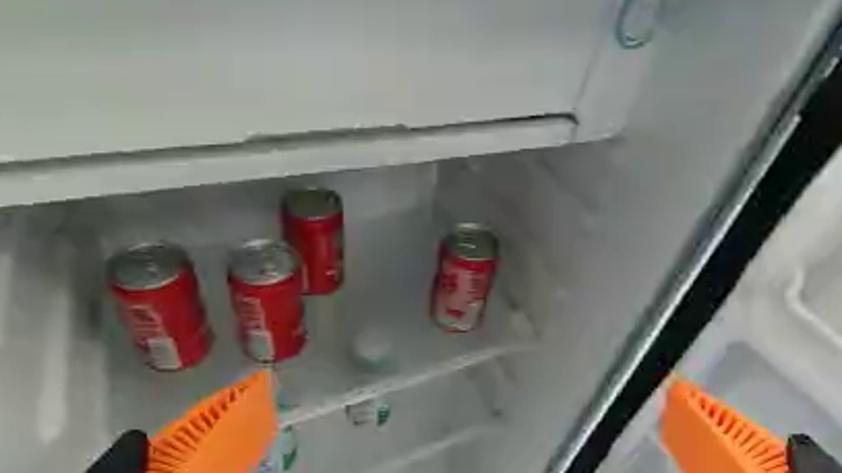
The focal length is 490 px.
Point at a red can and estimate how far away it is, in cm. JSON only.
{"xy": [152, 277], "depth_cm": 36.5}
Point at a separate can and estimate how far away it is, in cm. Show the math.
Location: (468, 250)
Opposite edges: (450, 328), (476, 224)
Span in pixels = sqrt((476 - 450)**2 + (328 - 224)**2) = 107 px
Real span ~ 10.8 cm
Distance = focal length * real span / span in pixels = 490 * 10.8 / 107 = 49.5 cm
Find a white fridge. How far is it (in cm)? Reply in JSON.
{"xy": [787, 158], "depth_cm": 28.3}
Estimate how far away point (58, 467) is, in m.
0.295
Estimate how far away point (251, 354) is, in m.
0.435
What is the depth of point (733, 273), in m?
0.330
